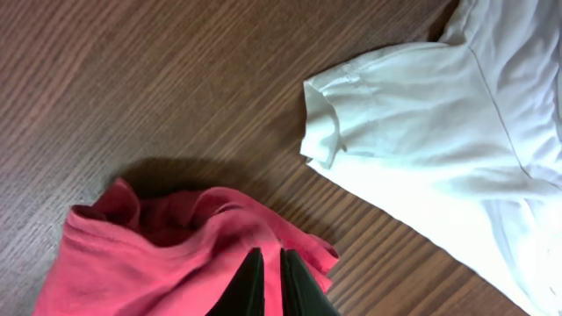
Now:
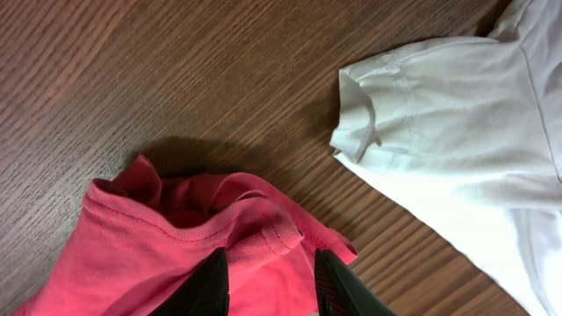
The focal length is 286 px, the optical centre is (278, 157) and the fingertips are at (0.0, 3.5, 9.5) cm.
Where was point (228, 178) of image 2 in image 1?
[205, 193]
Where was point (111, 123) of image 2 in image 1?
[88, 149]
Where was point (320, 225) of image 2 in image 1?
[300, 231]
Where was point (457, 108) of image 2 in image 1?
[418, 109]
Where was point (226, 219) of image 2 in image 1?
[206, 234]
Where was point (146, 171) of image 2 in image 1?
[124, 194]
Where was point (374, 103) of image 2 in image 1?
[337, 111]
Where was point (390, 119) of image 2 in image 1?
[354, 125]
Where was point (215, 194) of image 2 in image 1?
[193, 209]
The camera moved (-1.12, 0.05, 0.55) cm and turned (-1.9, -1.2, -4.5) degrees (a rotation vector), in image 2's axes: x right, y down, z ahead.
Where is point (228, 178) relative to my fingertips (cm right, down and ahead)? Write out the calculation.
Match in image 1: (205, 193)
Lens distortion: small
Without the rotation = (205, 193) rotated by (1.9, 1.2, 4.5) degrees = (209, 178)
Parallax in x = 209 - 228 = -19 px
Pixels from centre = 209 - 278 = -69 px
Depth = (focal length * move right - pixels from centre * move ahead) / parallax = (286 * (-1.12) - (-69) * 0.55) / (-19) = (-320.32 - (-37.95)) / (-19) = -282.37 / (-19) = 14.9 cm
Right of the camera = (x - centre x) * depth / focal length = (228 - 278) * 14.9 / 286 = -2.6 cm
Down from the camera = (y - centre y) * depth / focal length = (178 - 157) * 14.9 / 286 = 1.1 cm
From the fingertips = (right, down, depth) - fingertips = (-2.6, 1.1, 14.9) - (0.0, 3.5, 9.5) = (-2.6, -2.4, 5.4) cm
If I closed now, would that point be between the fingertips? no
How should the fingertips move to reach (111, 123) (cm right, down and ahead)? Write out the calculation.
Match in image 1: (88, 149)
Lens distortion: small, but the shift is too small to rely on once the turn is undone
Estimated depth ≈ 15.1 cm
Right of the camera = (x - centre x) * depth / focal length = (111 - 278) * 15.1 / 286 = -8.8 cm
Down from the camera = (y - centre y) * depth / focal length = (123 - 157) * 15.1 / 286 = -1.8 cm
From the fingertips = (right, down, depth) - fingertips = (-8.8, -1.8, 15.1) - (0.0, 3.5, 9.5) = (-8.8, -5.3, 5.6) cm
If I closed now, would that point be between the fingertips? no
